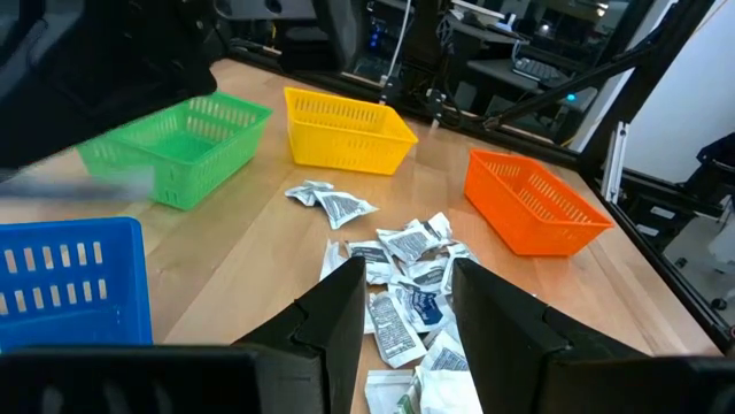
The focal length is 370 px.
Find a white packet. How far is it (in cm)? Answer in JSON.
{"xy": [402, 349], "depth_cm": 24.3}
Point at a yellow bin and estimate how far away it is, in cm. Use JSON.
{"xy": [350, 133], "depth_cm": 41.0}
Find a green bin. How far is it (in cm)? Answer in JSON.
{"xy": [195, 139], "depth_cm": 41.3}
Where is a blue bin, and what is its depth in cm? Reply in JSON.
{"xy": [72, 262], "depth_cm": 19.7}
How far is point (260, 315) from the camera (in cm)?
24.3
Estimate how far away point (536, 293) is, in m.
0.355
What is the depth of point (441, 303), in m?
0.286
